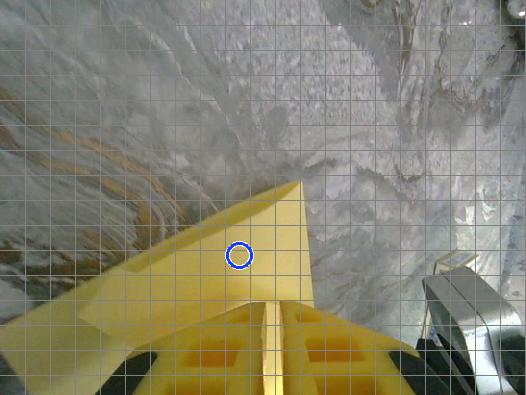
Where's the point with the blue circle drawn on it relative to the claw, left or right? From what I can see, left.
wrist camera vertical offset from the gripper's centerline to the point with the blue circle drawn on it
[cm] 0.3 centimeters up relative to the gripper axis.
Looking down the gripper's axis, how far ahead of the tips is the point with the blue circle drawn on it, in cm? Approx. 2.7 centimeters.
